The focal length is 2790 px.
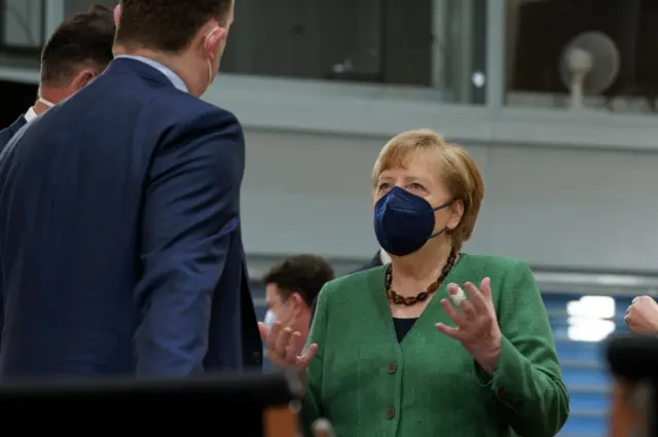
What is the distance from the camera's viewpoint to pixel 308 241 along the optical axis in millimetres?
14680

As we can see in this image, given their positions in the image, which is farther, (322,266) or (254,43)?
(254,43)

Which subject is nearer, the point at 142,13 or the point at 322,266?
the point at 142,13

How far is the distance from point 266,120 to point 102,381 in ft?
37.7

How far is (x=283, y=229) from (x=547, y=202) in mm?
1531

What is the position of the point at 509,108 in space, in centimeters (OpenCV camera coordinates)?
(101, -61, 1555)

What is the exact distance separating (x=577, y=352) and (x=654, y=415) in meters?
13.6

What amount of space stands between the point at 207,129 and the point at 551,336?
47.8 inches

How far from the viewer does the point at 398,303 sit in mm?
5801

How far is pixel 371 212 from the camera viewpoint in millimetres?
14836

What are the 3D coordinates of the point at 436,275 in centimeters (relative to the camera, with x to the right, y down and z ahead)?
(22, 12, 583)

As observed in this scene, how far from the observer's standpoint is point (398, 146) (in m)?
5.91

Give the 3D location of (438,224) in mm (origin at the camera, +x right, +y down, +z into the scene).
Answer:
(230, 13, 5848)

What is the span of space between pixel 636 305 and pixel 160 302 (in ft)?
6.27

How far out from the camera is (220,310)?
15.3 feet

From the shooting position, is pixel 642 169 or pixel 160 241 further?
pixel 642 169

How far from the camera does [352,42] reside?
15.5m

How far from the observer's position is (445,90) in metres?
15.9

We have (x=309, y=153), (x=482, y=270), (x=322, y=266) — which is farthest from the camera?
(x=309, y=153)

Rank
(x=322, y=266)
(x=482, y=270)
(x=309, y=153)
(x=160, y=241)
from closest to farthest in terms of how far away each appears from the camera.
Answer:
1. (x=160, y=241)
2. (x=482, y=270)
3. (x=322, y=266)
4. (x=309, y=153)

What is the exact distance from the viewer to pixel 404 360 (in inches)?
219

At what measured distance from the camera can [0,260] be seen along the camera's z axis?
4770 millimetres

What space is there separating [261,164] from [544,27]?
2291 millimetres
